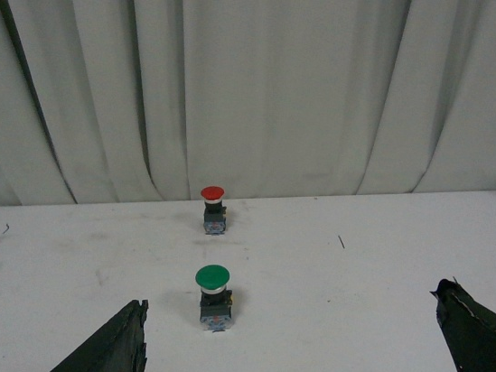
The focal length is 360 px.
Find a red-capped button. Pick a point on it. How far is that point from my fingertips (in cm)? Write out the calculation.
Where the fingertips would meet: pixel (276, 301), depth ≈ 10.0 cm
Red-capped button: pixel (210, 193), depth ≈ 58.0 cm
Ahead = object depth - fingertip depth = 58.0 - 10.0 = 48.0 cm
Right of the fingertips ≈ -6.9 cm
Down from the fingertips ≈ -6.6 cm
Straight-line distance = sqrt(ahead^2 + right^2 + down^2) = sqrt(48.0^2 + (-6.9)^2 + (-6.6)^2) = 48.9 cm
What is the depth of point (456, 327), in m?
0.092
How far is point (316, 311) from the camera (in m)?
0.455
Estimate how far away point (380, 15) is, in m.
0.543
